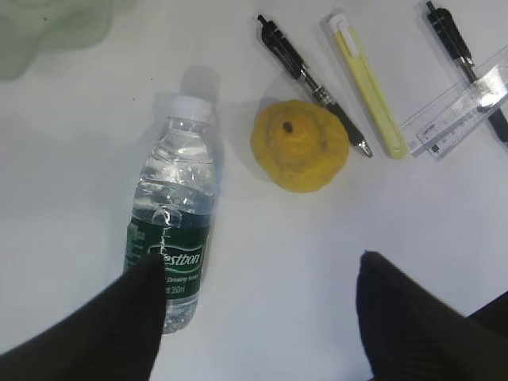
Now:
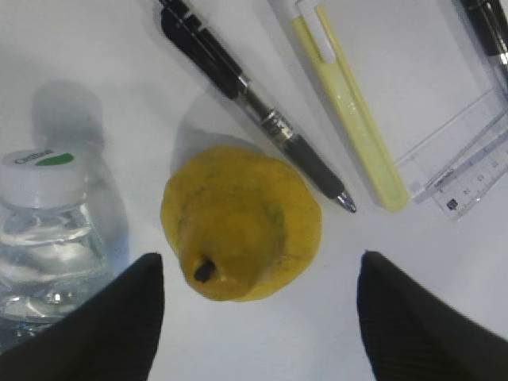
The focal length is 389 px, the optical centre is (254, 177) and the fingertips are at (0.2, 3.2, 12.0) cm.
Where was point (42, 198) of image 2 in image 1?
[195, 112]
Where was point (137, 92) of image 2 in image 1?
[241, 74]
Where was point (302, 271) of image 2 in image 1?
[337, 168]
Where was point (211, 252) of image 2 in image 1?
[290, 121]
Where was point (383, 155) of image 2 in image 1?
[390, 118]
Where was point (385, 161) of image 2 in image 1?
[391, 122]
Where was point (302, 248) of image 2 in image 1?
[338, 149]
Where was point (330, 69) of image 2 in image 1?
[356, 61]
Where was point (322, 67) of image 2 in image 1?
[351, 61]
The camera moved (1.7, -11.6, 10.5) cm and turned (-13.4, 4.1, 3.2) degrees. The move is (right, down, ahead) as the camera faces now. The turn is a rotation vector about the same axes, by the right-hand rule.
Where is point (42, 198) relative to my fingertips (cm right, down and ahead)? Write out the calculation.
In image 1: (195, 112)
Lens distortion: small
With the camera's turn undone = (195, 112) rotated by (13.4, -4.1, -3.2) degrees = (154, 16)
Shift in y = 16 - 198 = -182 px
Pixels from centre = 16 - 177 = -161 px
Depth = (focal length * move down - pixels from centre * move ahead) / shift = (389 * (-11.6) - (-161) * 10.5) / (-182) = (-4512.4 - (-1690.5)) / (-182) = -2821.9 / (-182) = 15.5 cm
Right of the camera = (x - centre x) * depth / focal length = (42 - 254) * 15.5 / 389 = -8.4 cm
Down from the camera = (y - centre y) * depth / focal length = (198 - 177) * 15.5 / 389 = 0.8 cm
Offset = (right, down, depth) - fingertips = (-8.4, 0.8, 15.5) - (0.2, 3.2, 12.0) = (-8.6, -2.4, 3.5) cm
Is that point where the fingertips would close? no
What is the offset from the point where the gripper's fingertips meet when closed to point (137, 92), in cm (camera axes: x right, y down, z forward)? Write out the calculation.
In image 1: (241, 74)
Lens distortion: small
With the camera's turn undone = (241, 74) rotated by (13.4, -4.1, -3.2) degrees = (201, -31)
Shift in y = -31 - 92 = -123 px
Pixels from centre = -31 - 177 = -208 px
Depth = (focal length * move down - pixels from centre * move ahead) / shift = (389 * (-11.6) - (-208) * 10.5) / (-123) = (-4512.4 - (-2184)) / (-123) = -2328.4 / (-123) = 18.9 cm
Right of the camera = (x - centre x) * depth / focal length = (137 - 254) * 18.9 / 389 = -5.7 cm
Down from the camera = (y - centre y) * depth / focal length = (92 - 177) * 18.9 / 389 = -4.1 cm
Offset = (right, down, depth) - fingertips = (-5.7, -4.1, 18.9) - (0.2, 3.2, 12.0) = (-5.9, -7.3, 6.9) cm
Is that point where the fingertips would close? no
